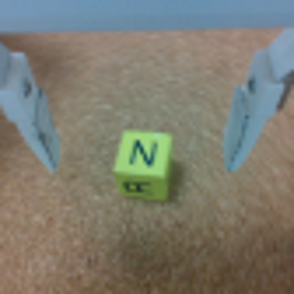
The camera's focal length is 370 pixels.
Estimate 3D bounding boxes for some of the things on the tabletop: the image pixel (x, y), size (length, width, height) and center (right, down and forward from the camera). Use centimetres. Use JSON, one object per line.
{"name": "yellow-green letter cube", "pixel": [141, 159], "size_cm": [6.2, 3.6, 3.5], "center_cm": [0.1, 0.4, 26.7]}

